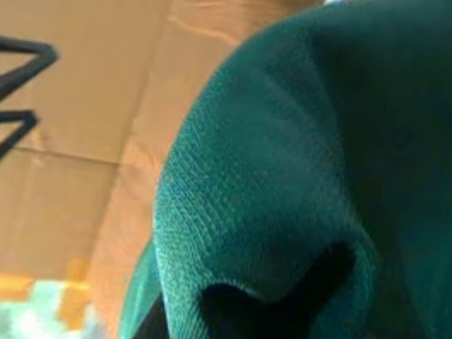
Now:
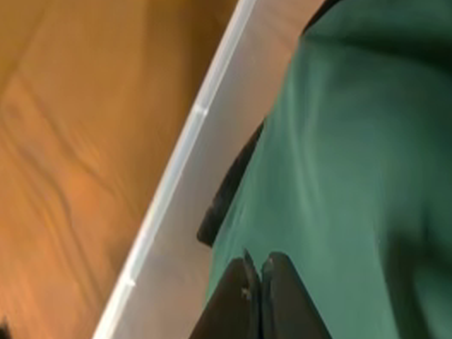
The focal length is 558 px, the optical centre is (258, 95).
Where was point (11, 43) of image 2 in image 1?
[121, 110]
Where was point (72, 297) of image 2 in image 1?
out of view
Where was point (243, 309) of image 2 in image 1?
on the gripper
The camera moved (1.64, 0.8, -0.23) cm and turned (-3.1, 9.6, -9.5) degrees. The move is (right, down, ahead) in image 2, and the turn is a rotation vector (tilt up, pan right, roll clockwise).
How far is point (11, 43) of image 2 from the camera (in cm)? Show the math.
Same point in image 1: (121, 110)
Lens distortion: small
With the camera's turn undone = (121, 110) rotated by (3.1, -9.6, 9.5) degrees = (19, 48)
Parallax in x = 19 - 11 = 8 px, too small to triangulate
Depth ≈ 85.3 cm
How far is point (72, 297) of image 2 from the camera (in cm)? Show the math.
Same point in image 1: out of view, so can't triangulate
Depth ≈ 51.9 cm
